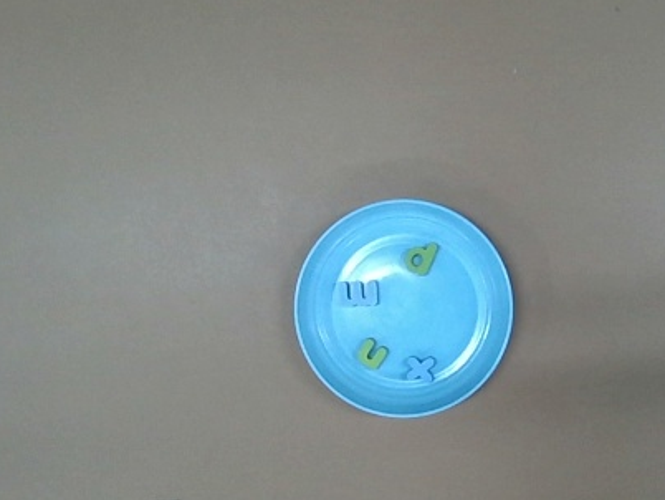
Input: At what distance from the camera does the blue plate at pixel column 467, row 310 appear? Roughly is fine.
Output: ~23in.
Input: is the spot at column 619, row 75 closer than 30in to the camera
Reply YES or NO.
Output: YES.
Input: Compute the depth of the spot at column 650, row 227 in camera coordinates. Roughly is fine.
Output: ~23in.
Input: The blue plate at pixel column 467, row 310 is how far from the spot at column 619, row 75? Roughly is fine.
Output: ~10in.
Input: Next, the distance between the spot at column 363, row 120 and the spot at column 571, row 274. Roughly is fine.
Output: ~10in.
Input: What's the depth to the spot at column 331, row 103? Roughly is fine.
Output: ~24in.
